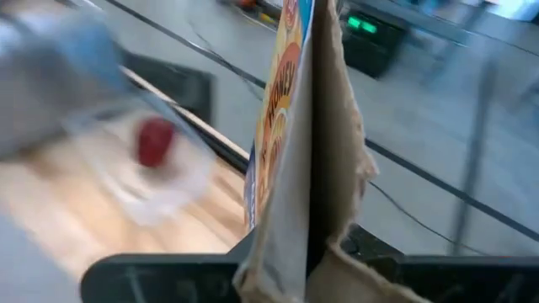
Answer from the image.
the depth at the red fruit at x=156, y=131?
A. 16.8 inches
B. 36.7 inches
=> A
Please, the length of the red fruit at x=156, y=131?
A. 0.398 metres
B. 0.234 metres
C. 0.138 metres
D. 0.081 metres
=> D
